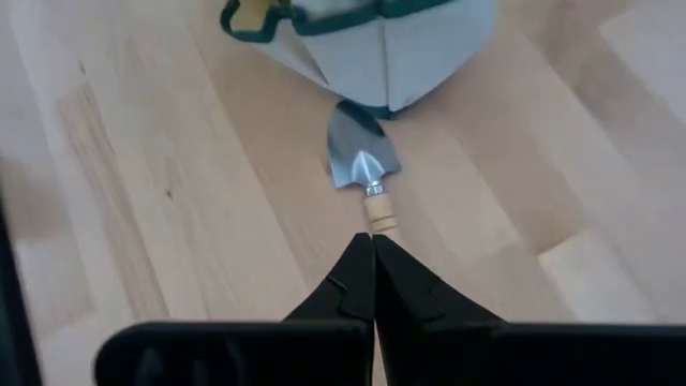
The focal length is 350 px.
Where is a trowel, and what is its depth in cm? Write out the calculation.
Position in the image: (362, 159)
Edge pixels: (332, 173), (392, 172)
Apparent size = √((392 − 332)² + (173 − 172)²) = 60 px
Real size ≈ 4.3 cm
Depth = focal length × real size / apparent size = 350 × 4.3 / 60 = 25.1 cm
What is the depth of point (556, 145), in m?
0.247
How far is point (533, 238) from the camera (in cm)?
23.1
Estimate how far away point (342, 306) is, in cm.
6.3
